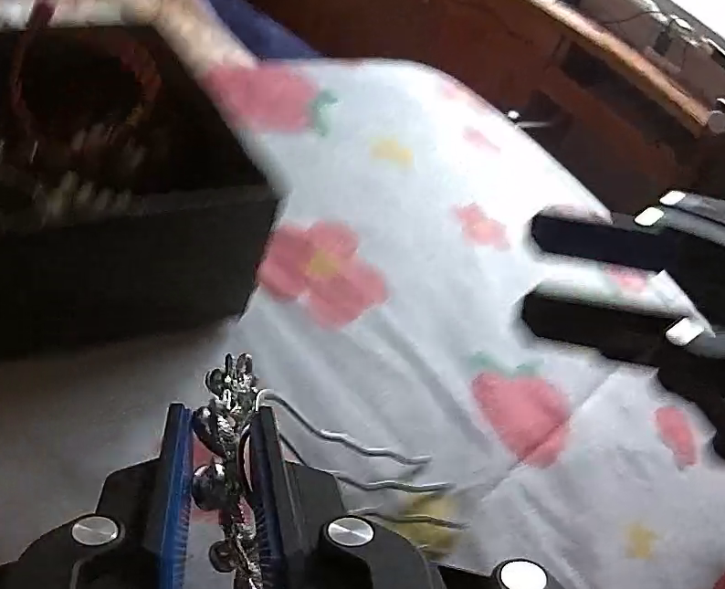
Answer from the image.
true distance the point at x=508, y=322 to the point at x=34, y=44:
0.231 m
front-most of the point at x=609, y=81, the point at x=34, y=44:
The point at x=34, y=44
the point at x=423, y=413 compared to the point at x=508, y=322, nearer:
The point at x=423, y=413
